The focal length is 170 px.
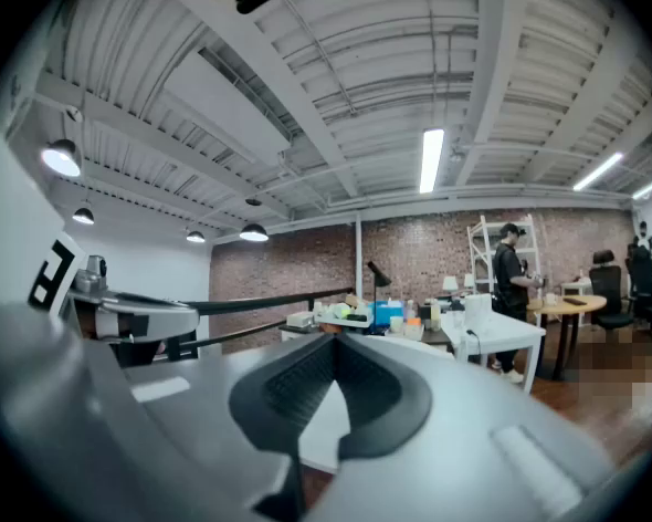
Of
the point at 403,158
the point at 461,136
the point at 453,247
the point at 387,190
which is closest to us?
the point at 461,136

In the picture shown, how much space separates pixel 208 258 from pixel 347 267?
204.49 inches

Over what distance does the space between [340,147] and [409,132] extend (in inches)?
38.60

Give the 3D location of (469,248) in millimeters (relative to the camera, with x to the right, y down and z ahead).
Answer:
(2579, -206, 2412)

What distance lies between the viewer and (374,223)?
3287mm

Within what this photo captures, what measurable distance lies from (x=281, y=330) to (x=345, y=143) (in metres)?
2.421

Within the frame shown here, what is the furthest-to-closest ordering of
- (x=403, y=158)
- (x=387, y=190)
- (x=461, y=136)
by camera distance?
1. (x=387, y=190)
2. (x=403, y=158)
3. (x=461, y=136)

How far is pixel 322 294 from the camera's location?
6.988ft

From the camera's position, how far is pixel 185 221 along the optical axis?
4.571 m

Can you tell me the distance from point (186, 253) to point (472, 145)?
7.316 m

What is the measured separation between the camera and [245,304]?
1.074 m

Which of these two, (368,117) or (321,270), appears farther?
(321,270)

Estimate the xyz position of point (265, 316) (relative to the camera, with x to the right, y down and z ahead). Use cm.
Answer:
(-159.4, 147.9, 418.7)

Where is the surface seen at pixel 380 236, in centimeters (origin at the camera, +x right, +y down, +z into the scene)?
(109.5, -49.7, 319.7)

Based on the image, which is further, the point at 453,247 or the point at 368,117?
the point at 453,247

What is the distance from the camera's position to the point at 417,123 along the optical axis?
1518 mm

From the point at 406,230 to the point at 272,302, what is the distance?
275.8 centimetres

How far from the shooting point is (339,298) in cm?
337.9

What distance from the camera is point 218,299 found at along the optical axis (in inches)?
205.99

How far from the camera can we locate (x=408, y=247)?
292.9 cm

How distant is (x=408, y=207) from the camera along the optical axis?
2.979 m

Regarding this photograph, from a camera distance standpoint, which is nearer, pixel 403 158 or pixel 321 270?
pixel 403 158

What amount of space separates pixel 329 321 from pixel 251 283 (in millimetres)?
4118
